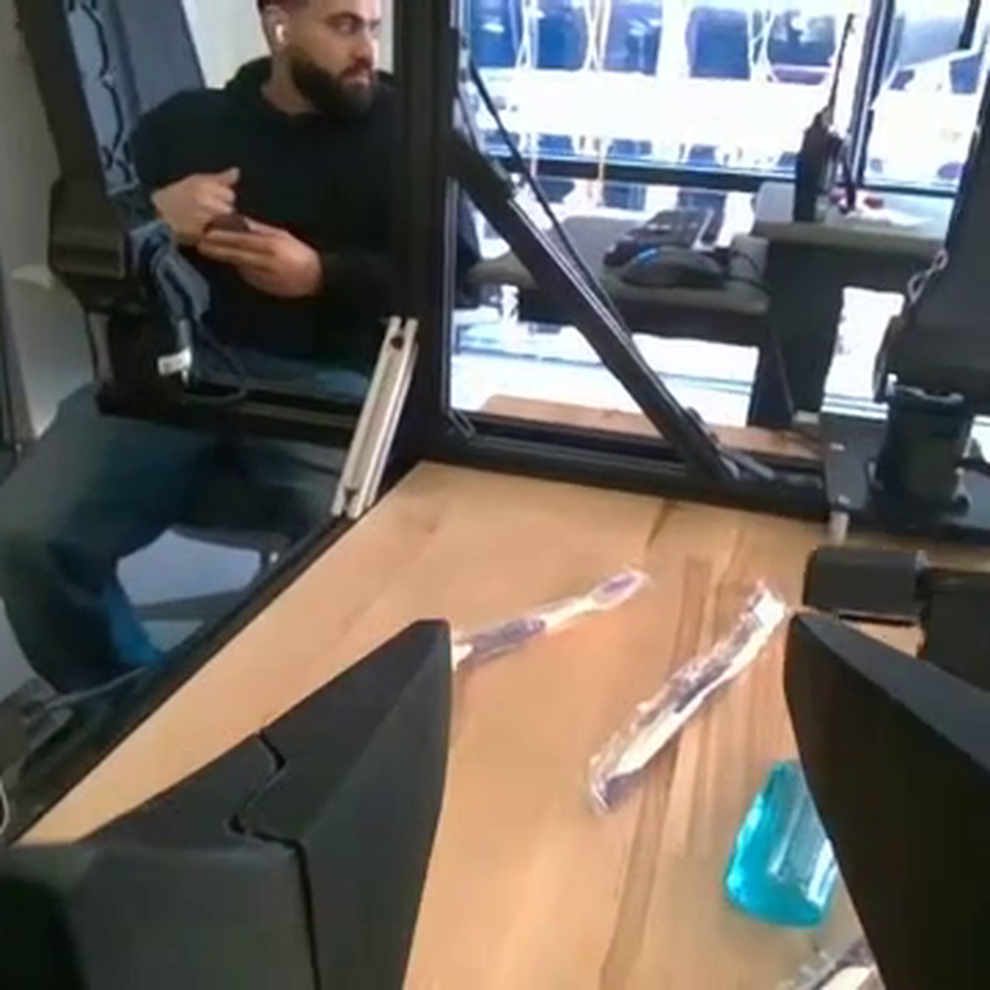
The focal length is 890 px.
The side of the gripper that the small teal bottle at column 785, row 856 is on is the right.
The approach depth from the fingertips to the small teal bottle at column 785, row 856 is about 154 millimetres.
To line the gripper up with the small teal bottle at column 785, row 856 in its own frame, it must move 176 millimetres down.
